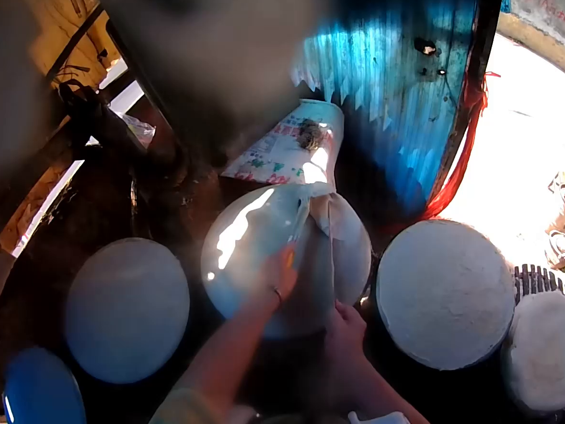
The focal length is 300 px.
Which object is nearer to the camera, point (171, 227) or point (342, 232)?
point (342, 232)

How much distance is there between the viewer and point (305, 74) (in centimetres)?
105.2

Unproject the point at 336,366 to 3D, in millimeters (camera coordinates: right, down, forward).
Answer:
(91, 254, 432)

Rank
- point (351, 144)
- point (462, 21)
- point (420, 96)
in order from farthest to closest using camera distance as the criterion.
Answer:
point (351, 144)
point (420, 96)
point (462, 21)

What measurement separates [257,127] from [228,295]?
0.630m

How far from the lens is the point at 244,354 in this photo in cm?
37.3

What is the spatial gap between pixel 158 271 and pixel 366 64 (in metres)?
0.910

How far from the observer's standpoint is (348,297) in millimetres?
565

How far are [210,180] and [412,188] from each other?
3.007 ft

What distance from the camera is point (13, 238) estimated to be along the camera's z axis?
577mm

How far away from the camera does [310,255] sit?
60.9 centimetres

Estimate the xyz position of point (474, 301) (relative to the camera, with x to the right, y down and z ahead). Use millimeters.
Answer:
(422, 196, 525)

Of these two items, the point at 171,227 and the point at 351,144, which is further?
the point at 351,144

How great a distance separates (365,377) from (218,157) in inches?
30.49

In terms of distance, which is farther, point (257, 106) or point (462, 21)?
point (257, 106)

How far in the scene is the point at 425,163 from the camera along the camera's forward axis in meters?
1.120

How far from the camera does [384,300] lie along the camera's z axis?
0.577 m

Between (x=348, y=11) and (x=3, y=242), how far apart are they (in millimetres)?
1260

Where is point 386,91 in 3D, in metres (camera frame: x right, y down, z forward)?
(0.377, -0.428, 0.948)

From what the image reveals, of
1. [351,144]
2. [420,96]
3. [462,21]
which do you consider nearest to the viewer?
[462,21]

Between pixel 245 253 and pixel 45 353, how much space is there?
1.987ft

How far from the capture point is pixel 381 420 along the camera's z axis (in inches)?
12.11

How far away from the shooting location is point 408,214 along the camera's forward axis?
1407 mm
